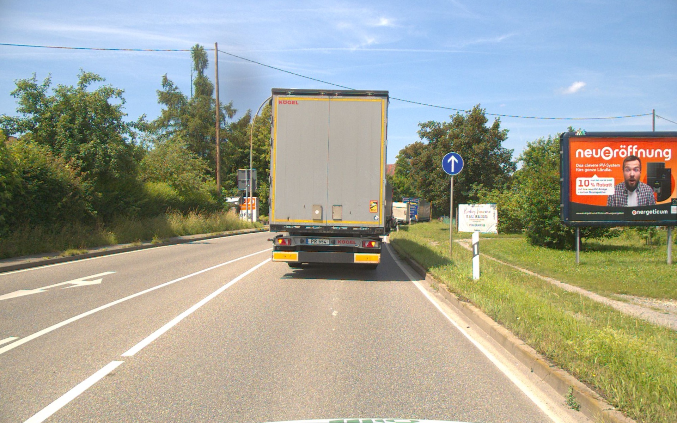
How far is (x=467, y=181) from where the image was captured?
4137 cm

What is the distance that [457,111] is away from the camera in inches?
1691

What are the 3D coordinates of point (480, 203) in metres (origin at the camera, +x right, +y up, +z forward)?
(8.78, 0.26, 36.77)

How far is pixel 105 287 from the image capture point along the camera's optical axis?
1065 cm

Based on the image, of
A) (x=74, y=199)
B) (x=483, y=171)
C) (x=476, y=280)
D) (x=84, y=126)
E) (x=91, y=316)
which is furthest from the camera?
(x=483, y=171)

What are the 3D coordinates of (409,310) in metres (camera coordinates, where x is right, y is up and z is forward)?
(1.02, -1.51, 8.81)

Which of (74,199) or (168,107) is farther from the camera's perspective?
(168,107)

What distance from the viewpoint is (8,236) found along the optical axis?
1598cm

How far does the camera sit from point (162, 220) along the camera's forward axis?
1037 inches

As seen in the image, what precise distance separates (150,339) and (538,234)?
22101 millimetres

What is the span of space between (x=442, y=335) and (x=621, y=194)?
13412 millimetres

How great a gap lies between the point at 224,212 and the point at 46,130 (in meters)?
15.1

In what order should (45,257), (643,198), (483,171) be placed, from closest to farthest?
(45,257), (643,198), (483,171)

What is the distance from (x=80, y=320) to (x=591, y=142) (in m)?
15.7

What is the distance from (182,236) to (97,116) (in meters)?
6.89

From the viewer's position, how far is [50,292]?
394 inches

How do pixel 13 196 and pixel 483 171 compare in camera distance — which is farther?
pixel 483 171

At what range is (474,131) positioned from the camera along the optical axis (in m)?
40.6

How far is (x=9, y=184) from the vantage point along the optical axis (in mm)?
15421

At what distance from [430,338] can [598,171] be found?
528 inches

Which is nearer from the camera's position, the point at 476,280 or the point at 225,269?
the point at 476,280

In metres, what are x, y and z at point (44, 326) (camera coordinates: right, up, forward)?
(-3.79, -1.43, 7.20)

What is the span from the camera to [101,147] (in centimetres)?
2127
